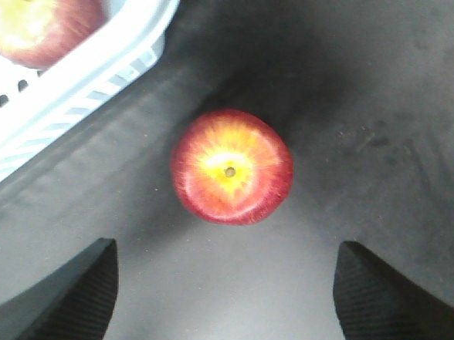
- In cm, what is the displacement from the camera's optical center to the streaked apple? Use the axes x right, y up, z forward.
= 0.1, 0.4, 23.3
